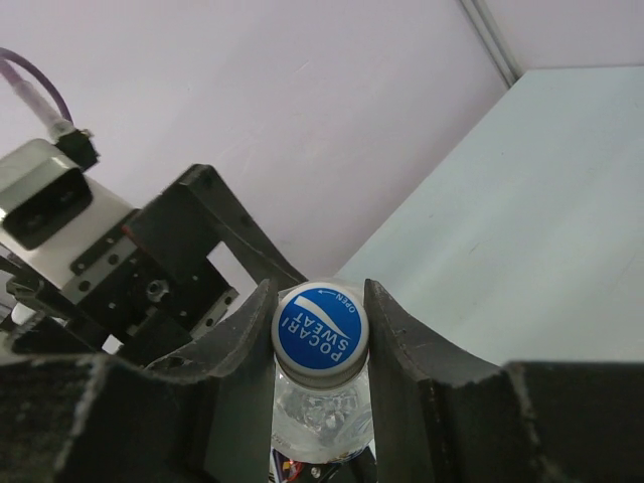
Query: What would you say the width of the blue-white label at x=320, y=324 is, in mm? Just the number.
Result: 24
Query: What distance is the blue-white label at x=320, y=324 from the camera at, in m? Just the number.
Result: 0.116
